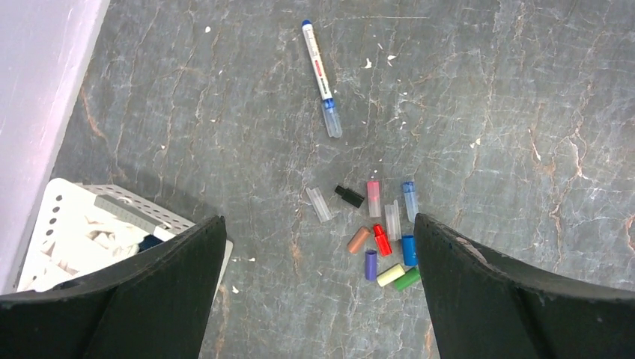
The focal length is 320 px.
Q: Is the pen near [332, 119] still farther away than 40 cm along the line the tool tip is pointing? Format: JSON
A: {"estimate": false}
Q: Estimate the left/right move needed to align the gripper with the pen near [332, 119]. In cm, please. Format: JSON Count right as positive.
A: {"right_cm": 1.4}
